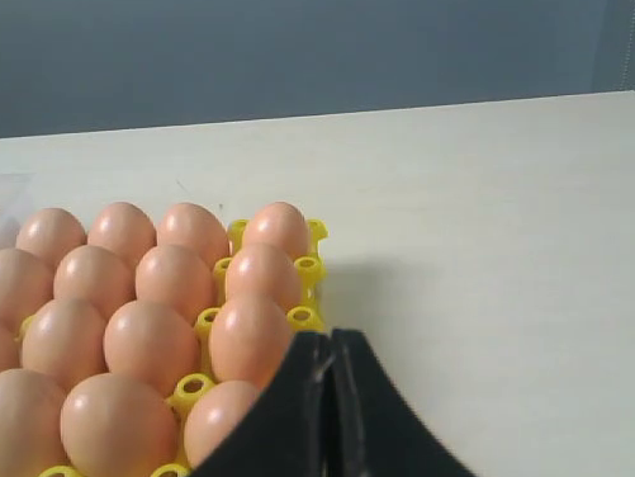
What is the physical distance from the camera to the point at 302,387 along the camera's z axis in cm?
9.4

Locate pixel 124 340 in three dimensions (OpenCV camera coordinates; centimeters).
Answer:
(-9.0, 4.7, 29.9)

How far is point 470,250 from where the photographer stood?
457 mm

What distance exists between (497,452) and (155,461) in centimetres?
16.6

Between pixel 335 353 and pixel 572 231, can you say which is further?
pixel 572 231

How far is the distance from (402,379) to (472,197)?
0.212 meters

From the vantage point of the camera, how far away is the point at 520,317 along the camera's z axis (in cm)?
39.4

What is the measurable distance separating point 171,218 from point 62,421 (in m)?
0.153

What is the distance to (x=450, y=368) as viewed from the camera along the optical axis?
0.364 metres

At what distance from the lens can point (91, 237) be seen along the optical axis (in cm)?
38.6

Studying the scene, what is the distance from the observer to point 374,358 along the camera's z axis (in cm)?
10.5

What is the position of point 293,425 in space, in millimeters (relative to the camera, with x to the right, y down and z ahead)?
(-3, 24, 84)

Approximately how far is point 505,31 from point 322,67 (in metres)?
0.259

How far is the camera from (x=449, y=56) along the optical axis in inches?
34.25

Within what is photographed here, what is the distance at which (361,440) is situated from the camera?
0.080 meters

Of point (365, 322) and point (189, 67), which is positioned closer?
point (365, 322)

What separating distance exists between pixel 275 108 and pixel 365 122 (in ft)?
0.902

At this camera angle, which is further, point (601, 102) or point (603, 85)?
point (603, 85)

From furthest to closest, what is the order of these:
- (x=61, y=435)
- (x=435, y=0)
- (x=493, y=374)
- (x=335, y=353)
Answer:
(x=435, y=0), (x=493, y=374), (x=61, y=435), (x=335, y=353)

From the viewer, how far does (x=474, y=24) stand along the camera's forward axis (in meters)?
0.846

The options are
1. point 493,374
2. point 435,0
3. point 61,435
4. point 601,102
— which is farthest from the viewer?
point 435,0

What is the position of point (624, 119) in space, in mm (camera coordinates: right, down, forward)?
(308, -119, 619)

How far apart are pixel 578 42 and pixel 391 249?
587 mm
